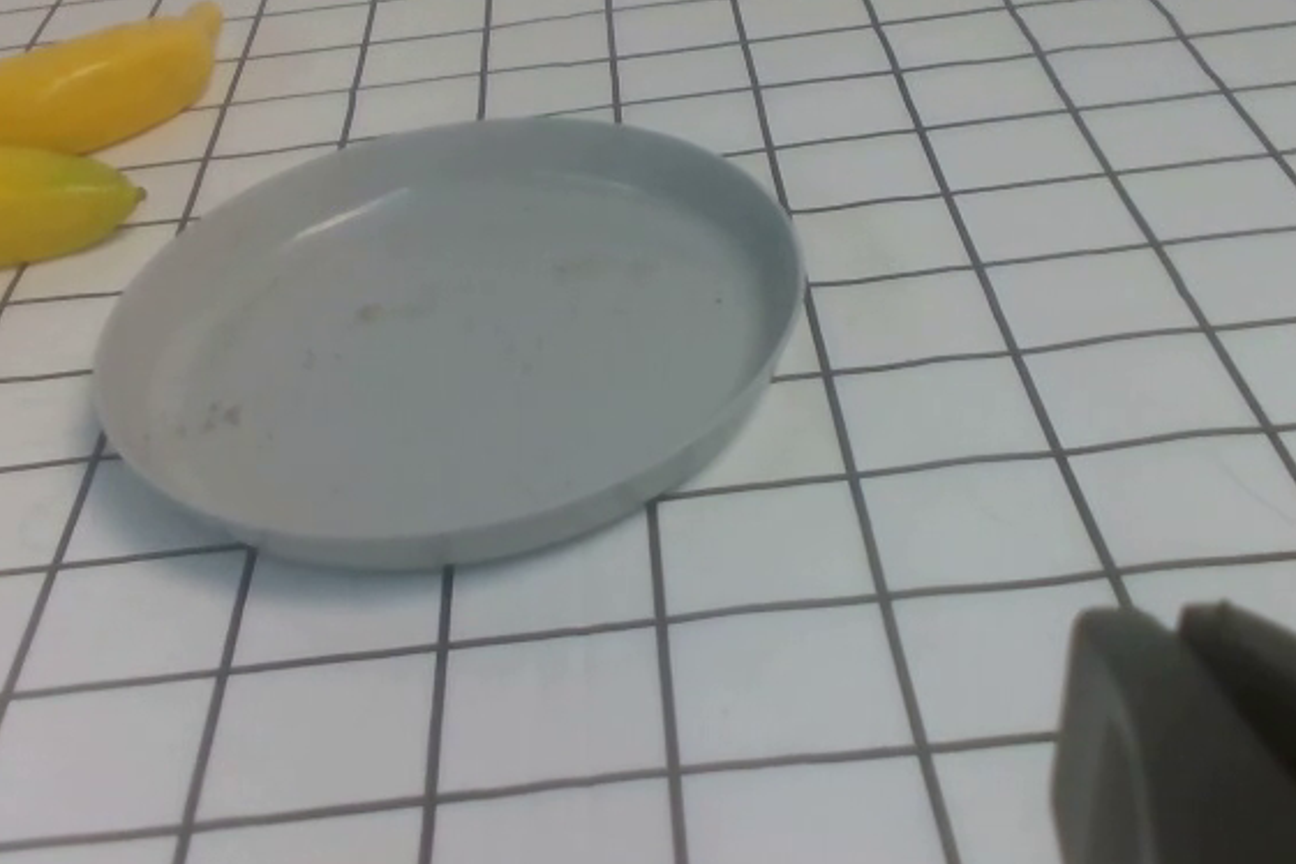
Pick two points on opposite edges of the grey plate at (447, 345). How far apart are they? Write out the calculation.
Real span ≈ 18.6 cm
Opposite edges: (103, 415), (803, 275)
Apparent span = √((803 − 103)² + (415 − 275)²) = 714 px
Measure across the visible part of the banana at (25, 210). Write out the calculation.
Real span ≈ 3.5 cm
Opposite edges: (25, 149), (25, 259)
Apparent span = 259 − 149 = 110 px
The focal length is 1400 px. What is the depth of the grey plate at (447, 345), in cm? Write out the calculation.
Distance = focal length × real span / apparent span = 1400 × 18.6 / 714 = 36.5 cm
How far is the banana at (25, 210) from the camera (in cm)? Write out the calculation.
Distance = focal length × real span / apparent span = 1400 × 3.5 / 110 = 44.5 cm
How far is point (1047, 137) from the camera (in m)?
0.448
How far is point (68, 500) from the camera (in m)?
0.363
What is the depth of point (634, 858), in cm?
26.4
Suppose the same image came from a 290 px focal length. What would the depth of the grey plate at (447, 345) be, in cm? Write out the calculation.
Distance = focal length × real span / apparent span = 290 × 18.6 / 714 = 7.6 cm
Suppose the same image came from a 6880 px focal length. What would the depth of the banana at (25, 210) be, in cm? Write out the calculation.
Distance = focal length × real span / apparent span = 6880 × 3.5 / 110 = 218.9 cm
